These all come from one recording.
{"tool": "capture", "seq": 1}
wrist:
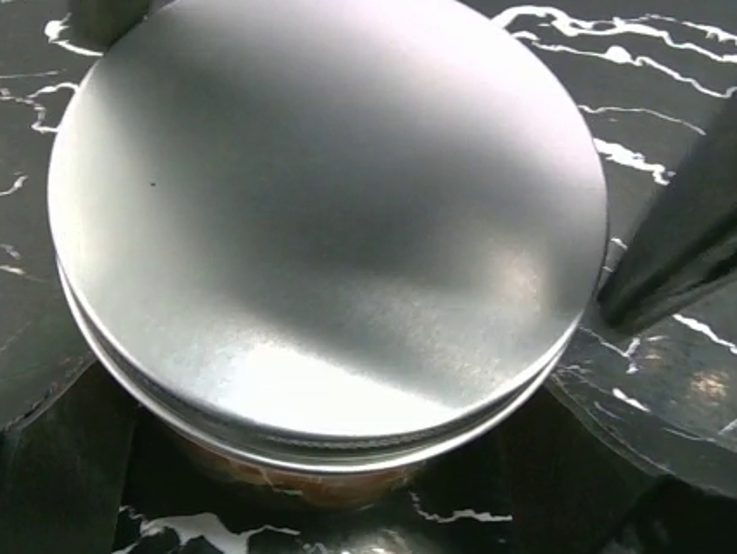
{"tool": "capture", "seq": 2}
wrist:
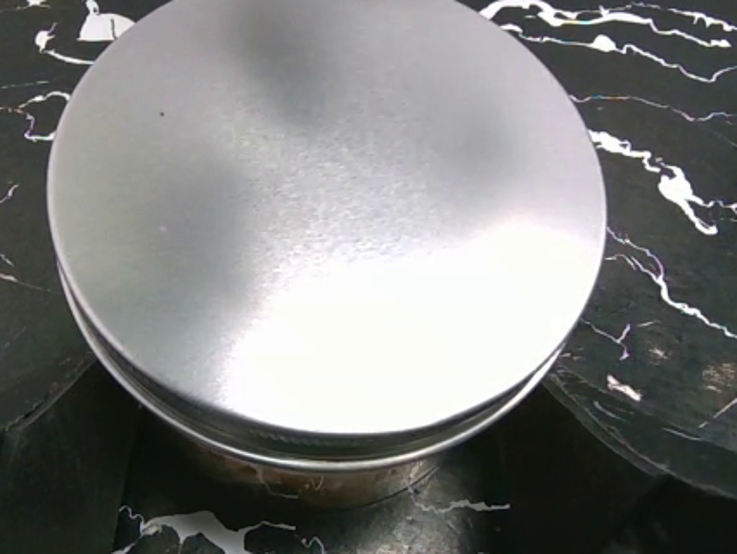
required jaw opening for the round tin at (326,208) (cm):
8.3
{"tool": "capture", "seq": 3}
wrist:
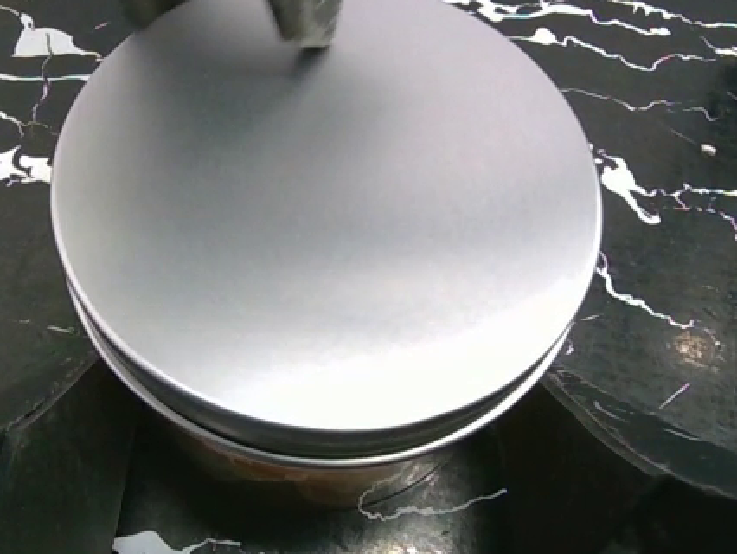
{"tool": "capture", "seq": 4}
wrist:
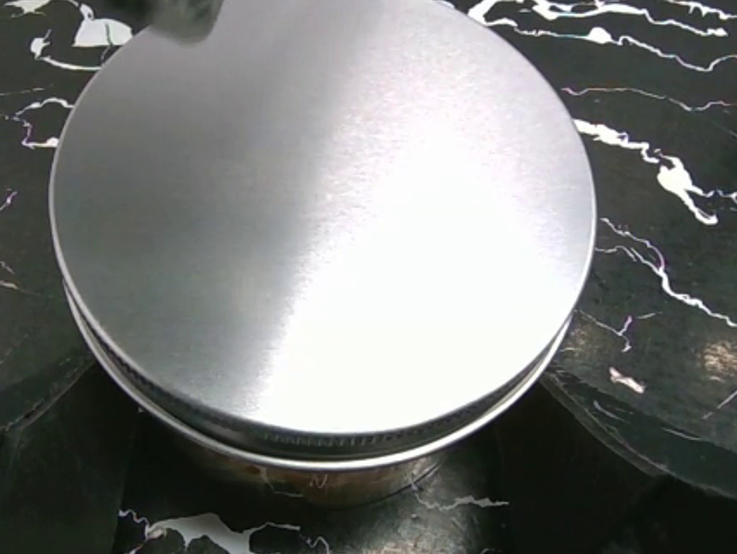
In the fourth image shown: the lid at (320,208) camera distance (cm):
9.7
